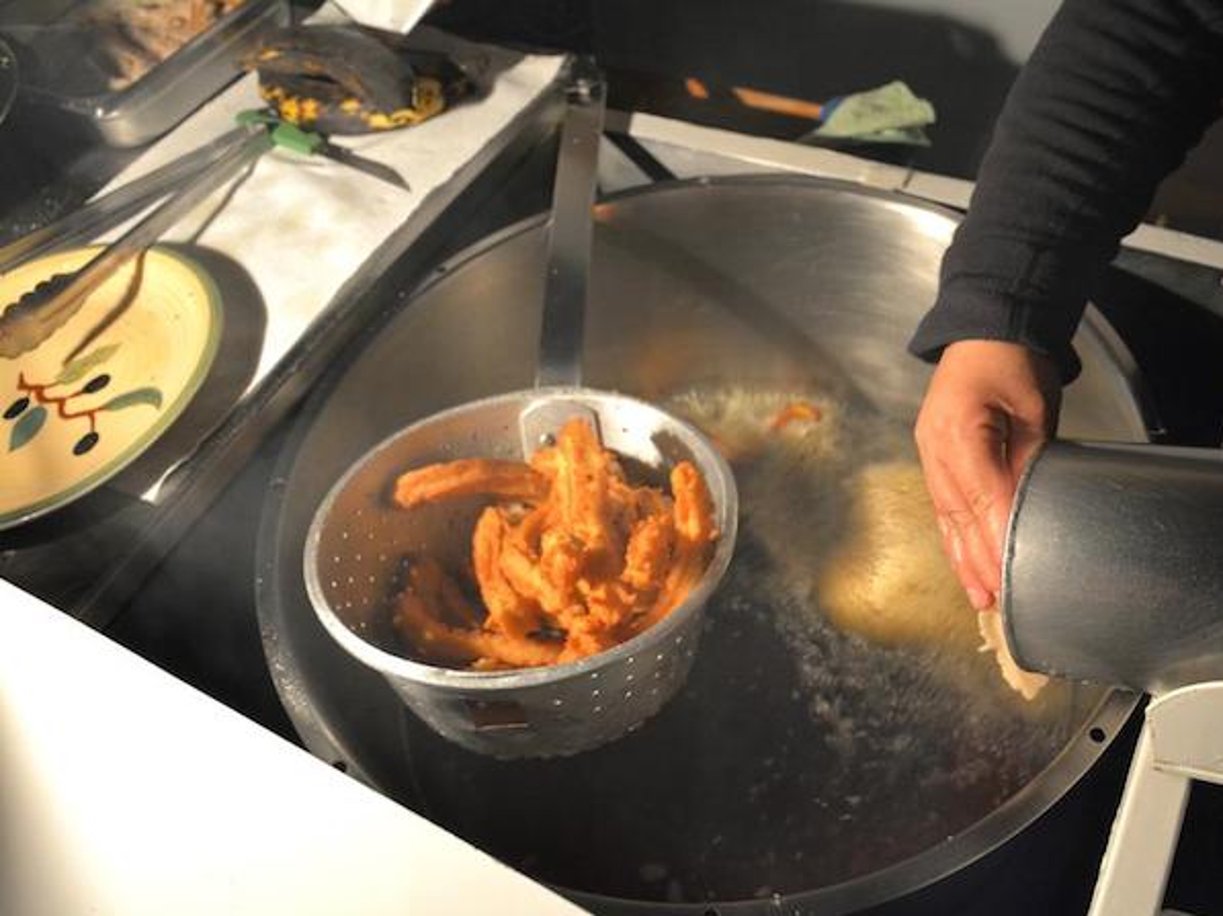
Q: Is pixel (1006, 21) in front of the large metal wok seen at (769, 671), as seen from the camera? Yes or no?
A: no
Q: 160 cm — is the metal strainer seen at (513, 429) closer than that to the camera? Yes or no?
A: yes
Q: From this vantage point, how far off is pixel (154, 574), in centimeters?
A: 87.0 cm
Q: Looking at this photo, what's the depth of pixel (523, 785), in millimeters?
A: 913 mm
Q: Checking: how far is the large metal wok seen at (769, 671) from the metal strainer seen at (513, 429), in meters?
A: 0.257 m
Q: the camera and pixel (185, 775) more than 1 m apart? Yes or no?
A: no
